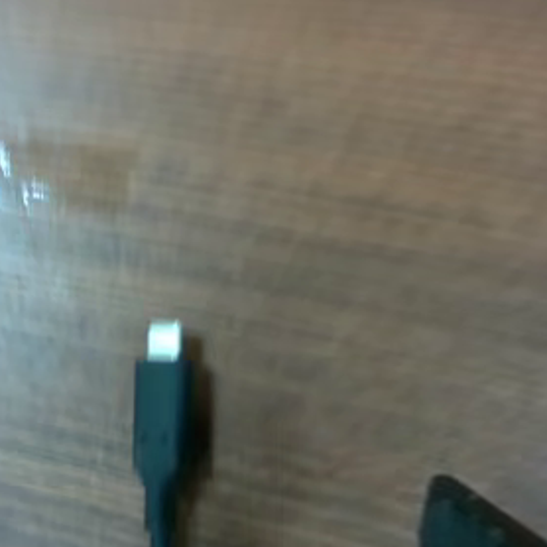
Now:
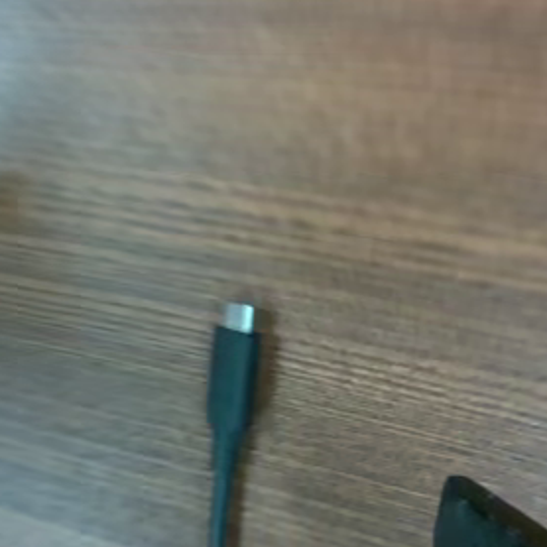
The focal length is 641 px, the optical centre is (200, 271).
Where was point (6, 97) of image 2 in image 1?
[117, 77]
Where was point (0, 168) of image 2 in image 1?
[104, 152]
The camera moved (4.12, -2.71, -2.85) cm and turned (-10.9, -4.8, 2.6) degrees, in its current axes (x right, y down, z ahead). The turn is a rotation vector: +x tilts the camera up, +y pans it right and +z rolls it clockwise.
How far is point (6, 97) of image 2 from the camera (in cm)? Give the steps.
Same point in image 1: (117, 77)
Lens distortion: small
Without the rotation = (117, 77) rotated by (10.9, 4.8, -2.6) degrees = (155, -61)
Parallax in y = -61 - 97 = -158 px
Pixels from centre = -61 - 271 = -332 px
Depth = (focal length * move down - pixels from centre * move ahead) / parallax = (641 * (-2.71) - (-332) * (-2.85)) / (-158) = (-1737.11 - 946.2) / (-158) = -2683.31 / (-158) = 17.0 cm
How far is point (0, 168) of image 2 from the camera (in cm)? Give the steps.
Same point in image 1: (104, 152)
Lens distortion: small
Without the rotation = (104, 152) rotated by (10.9, 4.8, -2.6) degrees = (146, 25)
Parallax in x = 146 - 0 = 146 px
Pixels from centre = 146 - 200 = -54 px
Depth = (focal length * move right - pixels from centre * move ahead) / parallax = (641 * 4.12 - (-54) * (-2.85)) / 146 = (2640.92 - 153.9) / 146 = 2487.02 / 146 = 17.0 cm
